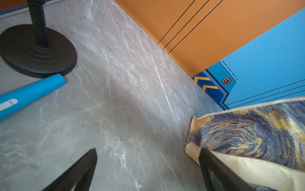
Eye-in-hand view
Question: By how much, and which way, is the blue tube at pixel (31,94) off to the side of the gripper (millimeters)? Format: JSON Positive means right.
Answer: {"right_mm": -192}

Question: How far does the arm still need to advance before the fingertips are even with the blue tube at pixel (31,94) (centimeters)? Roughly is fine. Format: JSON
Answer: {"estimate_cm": 9}

